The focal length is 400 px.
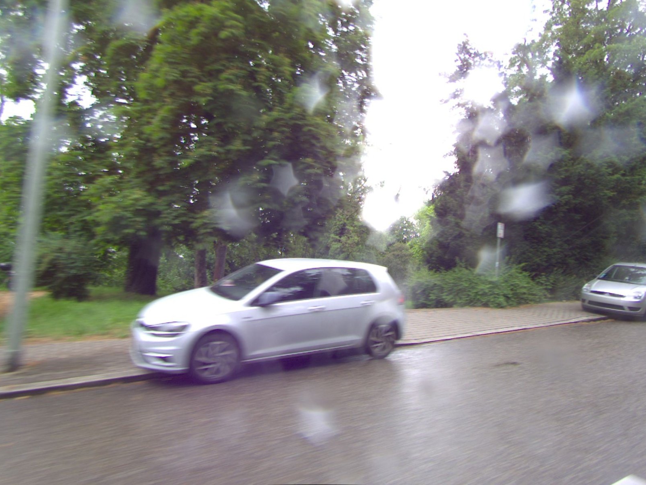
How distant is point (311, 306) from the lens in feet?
18.3

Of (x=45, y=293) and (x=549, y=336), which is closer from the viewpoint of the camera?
(x=549, y=336)

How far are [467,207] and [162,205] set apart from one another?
11230mm

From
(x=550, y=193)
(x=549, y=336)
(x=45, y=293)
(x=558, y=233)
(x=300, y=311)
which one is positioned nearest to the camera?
(x=300, y=311)

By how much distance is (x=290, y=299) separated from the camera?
549 centimetres

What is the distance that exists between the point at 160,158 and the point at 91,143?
5262mm

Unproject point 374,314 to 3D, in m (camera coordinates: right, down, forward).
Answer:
(0.79, 1.06, 6.10)

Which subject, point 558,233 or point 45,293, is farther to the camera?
point 558,233

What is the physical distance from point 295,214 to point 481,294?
21.4 feet

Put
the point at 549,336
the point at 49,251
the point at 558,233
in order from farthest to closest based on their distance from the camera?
the point at 558,233 > the point at 49,251 > the point at 549,336

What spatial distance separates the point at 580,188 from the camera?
13139 millimetres

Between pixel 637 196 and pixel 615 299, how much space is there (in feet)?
15.5

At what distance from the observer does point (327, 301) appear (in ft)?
18.9

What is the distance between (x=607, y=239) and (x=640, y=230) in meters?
3.19

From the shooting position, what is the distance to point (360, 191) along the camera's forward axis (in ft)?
143

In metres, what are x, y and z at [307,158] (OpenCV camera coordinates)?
(-0.37, -1.88, 9.25)

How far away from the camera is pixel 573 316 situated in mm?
10650

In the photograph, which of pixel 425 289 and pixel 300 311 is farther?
pixel 425 289

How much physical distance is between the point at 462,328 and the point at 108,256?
967 inches

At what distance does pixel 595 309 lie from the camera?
39.0ft

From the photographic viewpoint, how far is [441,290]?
1371cm

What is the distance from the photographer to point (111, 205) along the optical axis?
10.1 m

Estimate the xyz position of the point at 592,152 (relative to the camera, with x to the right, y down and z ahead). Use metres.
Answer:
(8.98, -2.86, 13.37)
